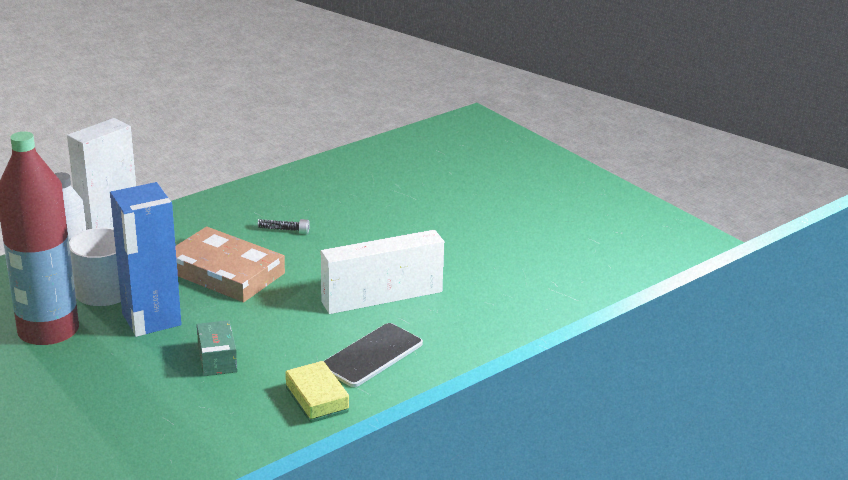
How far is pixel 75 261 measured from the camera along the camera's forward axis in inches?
78.11

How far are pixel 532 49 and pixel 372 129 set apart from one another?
70.0 centimetres

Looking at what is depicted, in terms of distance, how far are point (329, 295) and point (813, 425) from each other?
732 mm

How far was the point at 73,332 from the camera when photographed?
194.3 centimetres

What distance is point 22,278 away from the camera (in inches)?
73.45

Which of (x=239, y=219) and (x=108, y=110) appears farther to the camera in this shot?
(x=108, y=110)

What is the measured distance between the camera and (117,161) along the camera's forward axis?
2138 millimetres

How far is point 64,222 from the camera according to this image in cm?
186.5

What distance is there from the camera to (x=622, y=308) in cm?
151.5

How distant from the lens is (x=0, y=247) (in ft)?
11.208

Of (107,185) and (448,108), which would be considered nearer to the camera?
(107,185)

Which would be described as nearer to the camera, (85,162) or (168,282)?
(168,282)

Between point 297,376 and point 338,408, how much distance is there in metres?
0.076

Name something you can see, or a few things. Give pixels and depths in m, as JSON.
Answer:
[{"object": "mug", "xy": [95, 267], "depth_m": 1.977}, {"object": "box", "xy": [227, 264], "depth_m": 2.059}]

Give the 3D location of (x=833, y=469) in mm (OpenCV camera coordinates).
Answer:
(629, 353, 2058)

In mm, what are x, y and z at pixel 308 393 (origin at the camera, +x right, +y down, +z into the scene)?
(-154, 205, 1791)

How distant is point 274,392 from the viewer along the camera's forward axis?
6.037 feet

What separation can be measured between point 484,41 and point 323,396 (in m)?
2.916
